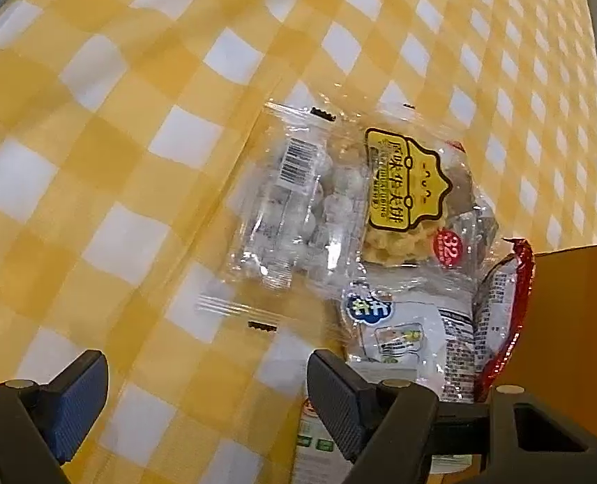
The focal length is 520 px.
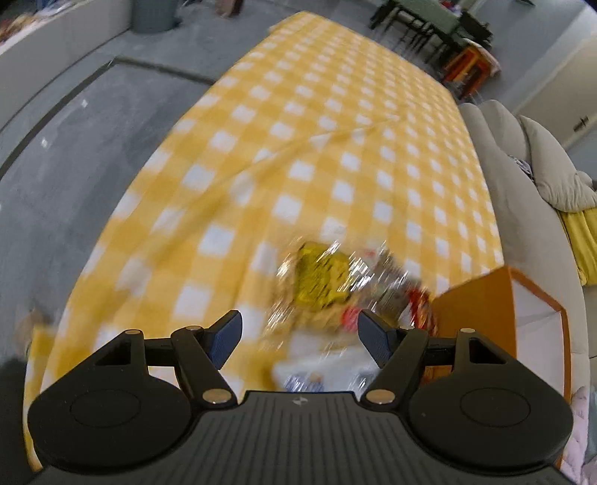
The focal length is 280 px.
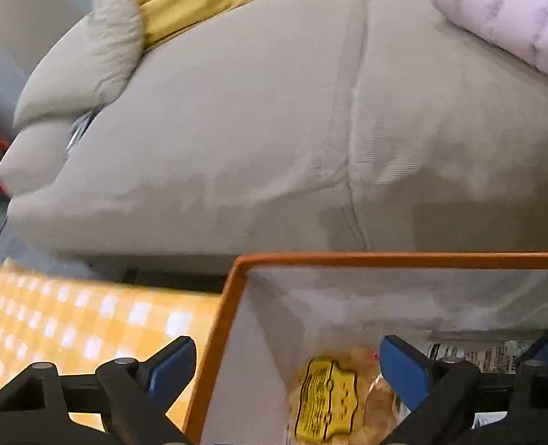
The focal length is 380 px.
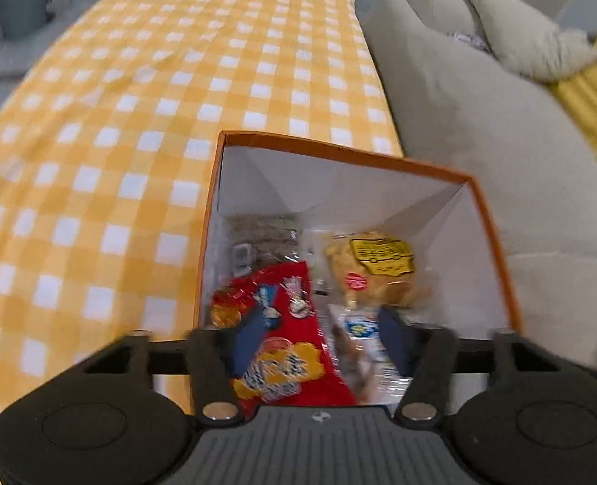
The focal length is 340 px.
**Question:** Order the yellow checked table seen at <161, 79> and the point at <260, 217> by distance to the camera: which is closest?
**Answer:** the point at <260, 217>

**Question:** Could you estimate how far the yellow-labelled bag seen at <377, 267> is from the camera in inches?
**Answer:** roughly 11 inches

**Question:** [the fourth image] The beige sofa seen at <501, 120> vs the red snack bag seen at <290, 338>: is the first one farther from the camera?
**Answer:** yep

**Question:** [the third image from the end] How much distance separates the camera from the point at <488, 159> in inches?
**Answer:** roughly 29 inches

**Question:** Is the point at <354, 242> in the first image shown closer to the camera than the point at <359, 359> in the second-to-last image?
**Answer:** nope

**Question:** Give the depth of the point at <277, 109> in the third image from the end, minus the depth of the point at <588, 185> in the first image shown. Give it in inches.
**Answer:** -7 inches

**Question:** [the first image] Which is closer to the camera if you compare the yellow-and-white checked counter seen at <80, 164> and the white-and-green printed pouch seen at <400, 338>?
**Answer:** the yellow-and-white checked counter

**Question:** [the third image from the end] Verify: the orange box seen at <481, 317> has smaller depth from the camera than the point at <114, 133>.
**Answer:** yep

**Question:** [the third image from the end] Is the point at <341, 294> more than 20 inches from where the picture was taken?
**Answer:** nope

